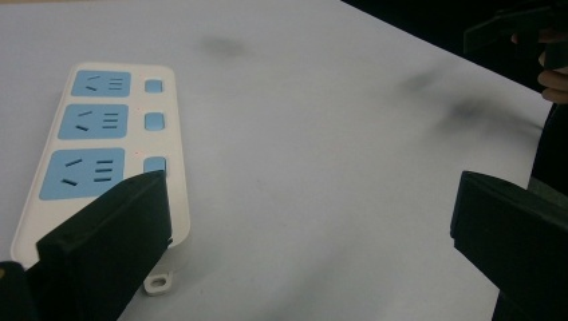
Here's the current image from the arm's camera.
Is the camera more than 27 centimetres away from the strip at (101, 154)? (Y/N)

N

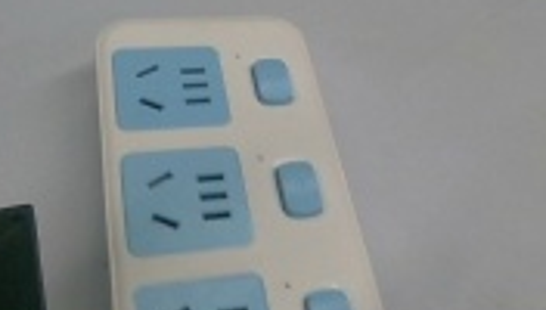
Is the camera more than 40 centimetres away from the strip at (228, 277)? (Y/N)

N

